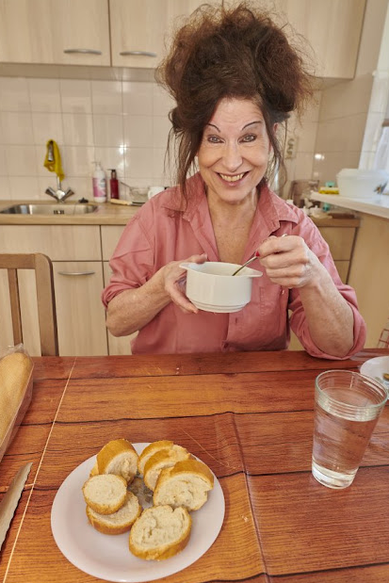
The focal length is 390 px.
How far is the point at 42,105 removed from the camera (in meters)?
2.40

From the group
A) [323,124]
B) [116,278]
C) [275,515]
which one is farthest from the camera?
[323,124]

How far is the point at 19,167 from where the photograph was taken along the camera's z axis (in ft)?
8.15

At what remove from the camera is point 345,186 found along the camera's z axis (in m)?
1.84

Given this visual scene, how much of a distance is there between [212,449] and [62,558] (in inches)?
10.0

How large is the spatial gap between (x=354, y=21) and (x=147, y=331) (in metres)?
2.08

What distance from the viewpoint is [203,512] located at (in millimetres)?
503

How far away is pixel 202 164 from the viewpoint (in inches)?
40.2

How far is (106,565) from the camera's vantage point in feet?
1.43

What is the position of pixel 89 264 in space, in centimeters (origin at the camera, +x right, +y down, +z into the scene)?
(-57, -15, 209)

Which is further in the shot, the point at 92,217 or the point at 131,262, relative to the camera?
the point at 92,217

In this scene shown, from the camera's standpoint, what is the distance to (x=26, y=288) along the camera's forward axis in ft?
6.98

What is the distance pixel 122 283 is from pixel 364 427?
702 millimetres

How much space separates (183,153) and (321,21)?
1.64m

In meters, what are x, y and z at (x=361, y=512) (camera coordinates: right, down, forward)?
(0.22, 0.30, 0.52)

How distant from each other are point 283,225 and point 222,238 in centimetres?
18

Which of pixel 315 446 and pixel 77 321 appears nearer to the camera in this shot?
pixel 315 446

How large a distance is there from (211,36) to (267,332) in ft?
2.51

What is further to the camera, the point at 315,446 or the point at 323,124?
the point at 323,124

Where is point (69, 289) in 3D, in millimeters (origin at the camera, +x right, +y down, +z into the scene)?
(-691, -10, 2147)

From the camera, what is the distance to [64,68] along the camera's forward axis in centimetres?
214

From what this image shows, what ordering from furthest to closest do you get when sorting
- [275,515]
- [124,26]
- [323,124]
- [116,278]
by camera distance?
[323,124], [124,26], [116,278], [275,515]

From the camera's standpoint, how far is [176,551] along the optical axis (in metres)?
0.45
